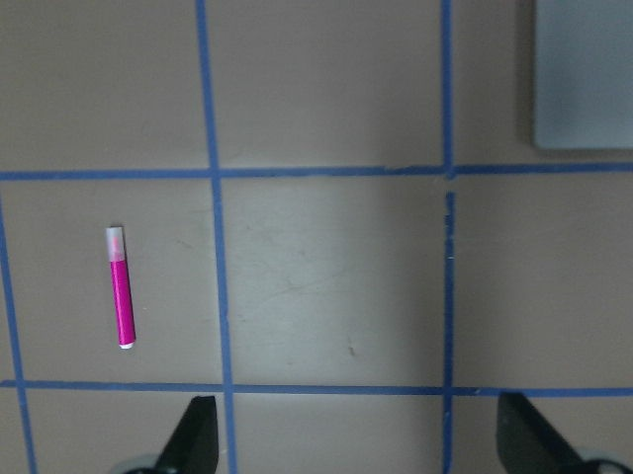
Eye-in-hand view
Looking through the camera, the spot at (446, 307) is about 486 millimetres away.
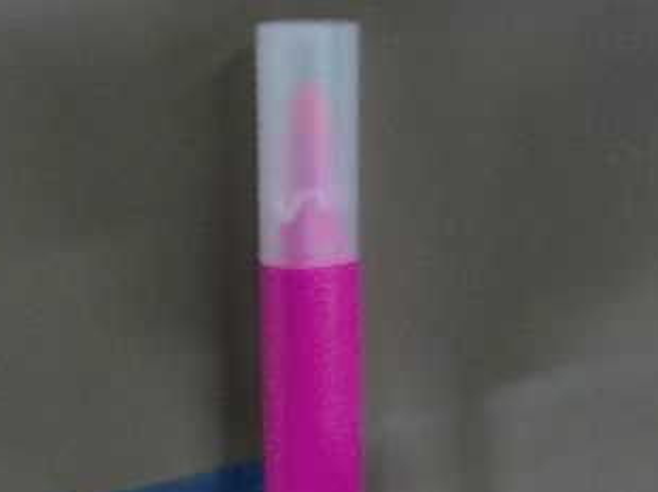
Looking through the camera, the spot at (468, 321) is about 162 millimetres away.
